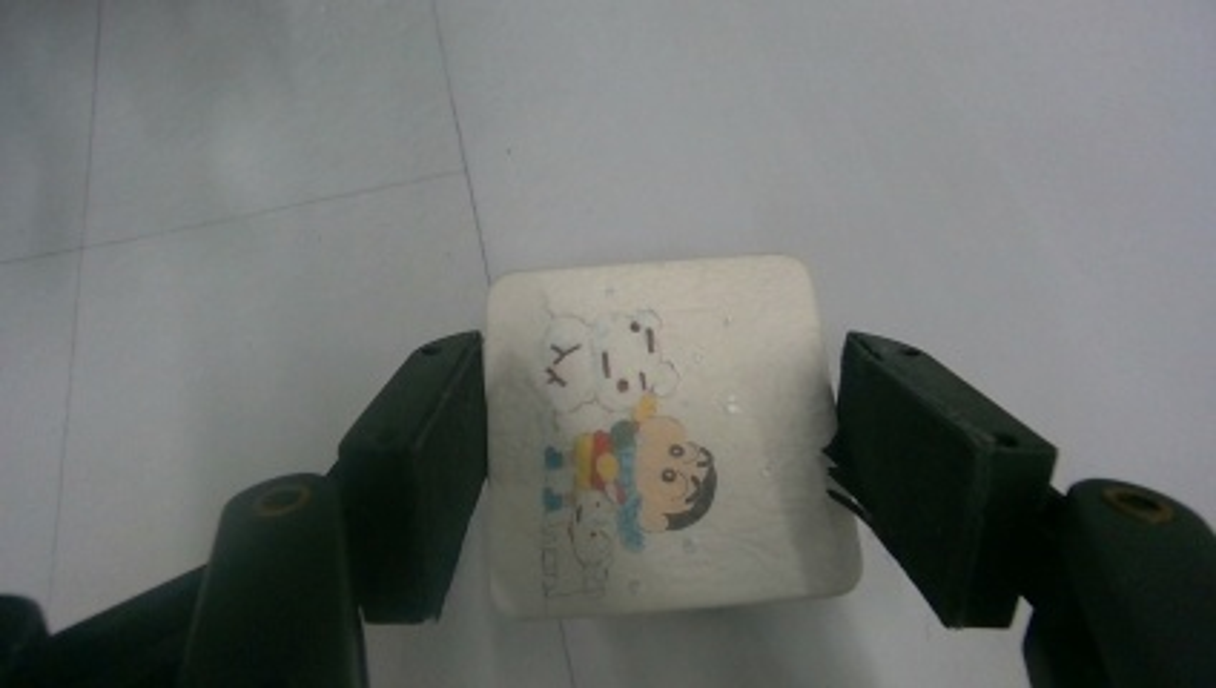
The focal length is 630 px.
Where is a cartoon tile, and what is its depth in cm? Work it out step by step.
Pixel: (663, 508)
Edge pixels: (490, 448), (834, 424)
Apparent span = √((834 − 490)² + (448 − 424)²) = 345 px
Physical span ≈ 4.8 cm
Distance from the camera = focal length × physical span ÷ apparent span = 630 × 4.8 ÷ 345 = 8.8 cm
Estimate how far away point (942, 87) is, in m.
0.165
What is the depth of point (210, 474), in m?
0.126
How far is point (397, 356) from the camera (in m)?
0.135
